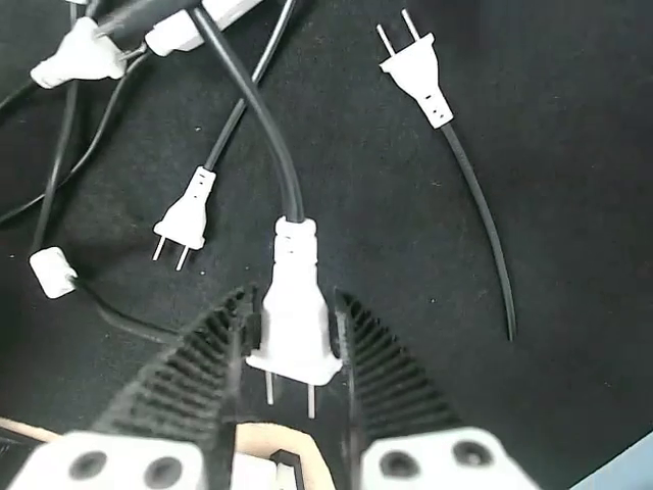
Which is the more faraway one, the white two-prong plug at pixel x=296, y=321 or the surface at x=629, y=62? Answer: Between the white two-prong plug at pixel x=296, y=321 and the surface at x=629, y=62, the greater distance from the camera belongs to the surface at x=629, y=62.
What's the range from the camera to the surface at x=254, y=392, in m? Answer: The distance between the lens and the surface at x=254, y=392 is 0.267 meters.
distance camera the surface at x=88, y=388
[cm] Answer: The surface at x=88, y=388 is at a depth of 26.5 centimeters.
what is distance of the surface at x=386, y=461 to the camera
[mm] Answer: The distance between the lens and the surface at x=386, y=461 is 76 millimeters.
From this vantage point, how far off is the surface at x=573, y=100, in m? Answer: In this image, the depth of the surface at x=573, y=100 is roughly 0.221 meters.
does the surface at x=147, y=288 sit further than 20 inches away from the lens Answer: no
